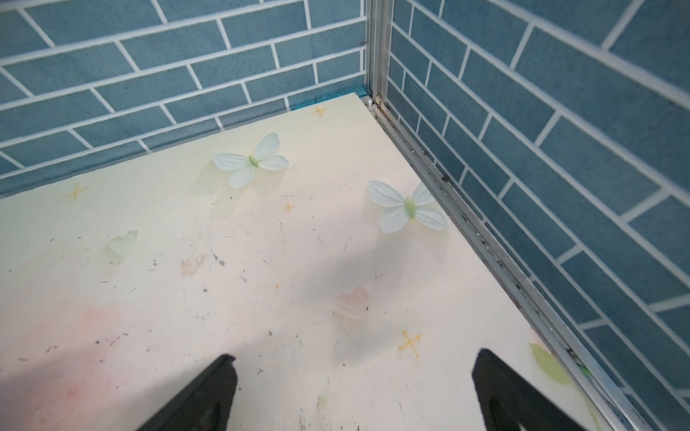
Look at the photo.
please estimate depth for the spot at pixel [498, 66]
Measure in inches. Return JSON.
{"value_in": 10.0}
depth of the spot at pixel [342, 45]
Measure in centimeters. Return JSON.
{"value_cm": 42.2}
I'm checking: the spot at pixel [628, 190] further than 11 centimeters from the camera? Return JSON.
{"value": true}
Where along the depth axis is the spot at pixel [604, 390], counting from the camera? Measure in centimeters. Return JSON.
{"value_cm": 25.6}
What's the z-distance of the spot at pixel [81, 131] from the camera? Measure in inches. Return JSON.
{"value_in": 14.3}
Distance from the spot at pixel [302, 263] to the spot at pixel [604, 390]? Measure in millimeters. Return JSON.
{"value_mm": 349}
